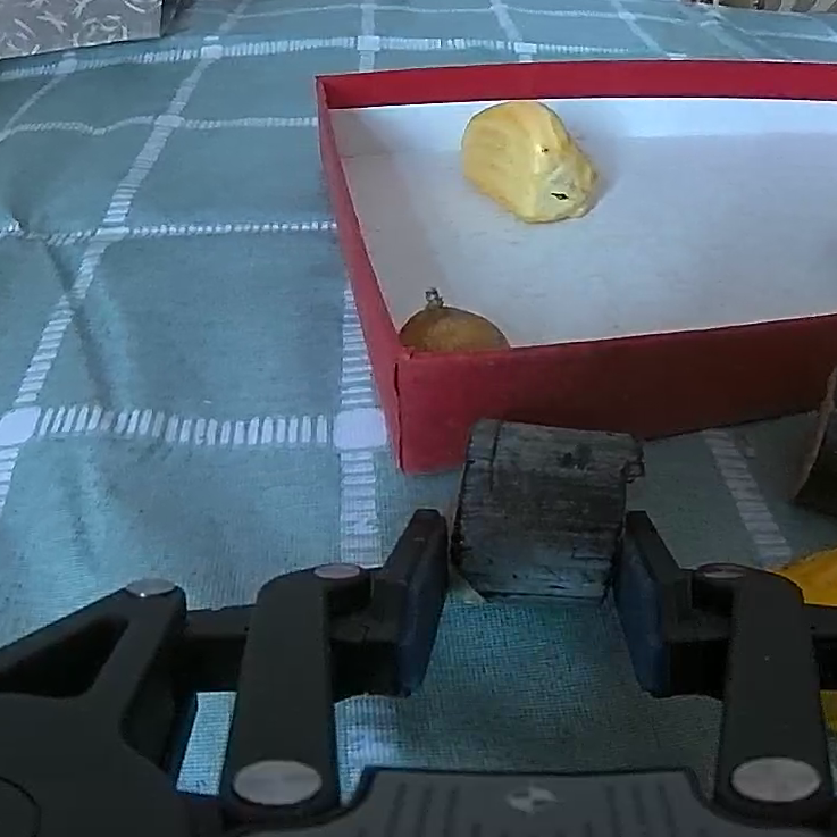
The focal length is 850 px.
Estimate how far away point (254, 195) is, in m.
0.301
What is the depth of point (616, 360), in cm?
18.3
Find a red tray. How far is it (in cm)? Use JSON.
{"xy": [766, 358], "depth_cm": 19.7}
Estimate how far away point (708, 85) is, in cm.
36.7
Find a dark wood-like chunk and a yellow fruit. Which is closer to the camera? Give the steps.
Dark wood-like chunk: pixel (544, 511), depth ≈ 14.0 cm
Yellow fruit: pixel (527, 165), depth ≈ 27.8 cm
Depths: 14.0 < 27.8
Answer: dark wood-like chunk
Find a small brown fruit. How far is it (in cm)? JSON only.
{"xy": [450, 329], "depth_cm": 19.1}
